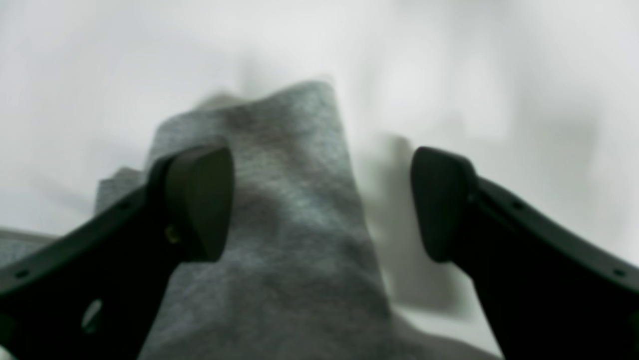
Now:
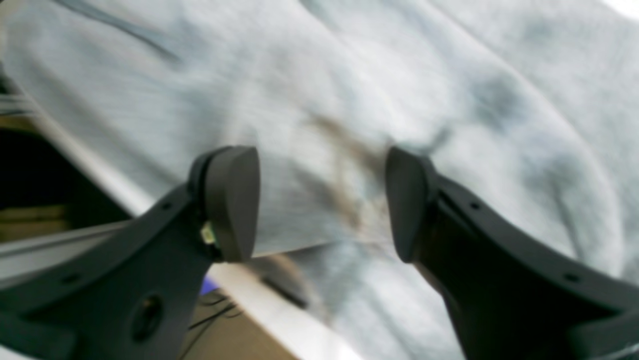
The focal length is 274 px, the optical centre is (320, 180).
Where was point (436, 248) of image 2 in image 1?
on the gripper
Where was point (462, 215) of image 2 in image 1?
on the gripper
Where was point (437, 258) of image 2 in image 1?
on the gripper
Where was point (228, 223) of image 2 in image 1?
on the gripper
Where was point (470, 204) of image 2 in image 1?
on the gripper
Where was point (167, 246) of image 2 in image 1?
on the gripper
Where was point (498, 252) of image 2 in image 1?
on the gripper
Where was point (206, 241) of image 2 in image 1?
on the gripper
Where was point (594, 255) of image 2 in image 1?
out of view
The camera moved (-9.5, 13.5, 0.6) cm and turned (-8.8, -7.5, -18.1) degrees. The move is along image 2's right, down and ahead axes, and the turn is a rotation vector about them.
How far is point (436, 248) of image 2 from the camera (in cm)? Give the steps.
Same point in image 1: it moves with the camera, so can't triangulate
Depth by eye ≈ 8.1 cm
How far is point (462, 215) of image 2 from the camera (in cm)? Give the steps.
Same point in image 1: it moves with the camera, so can't triangulate
Depth by eye ≈ 7.2 cm
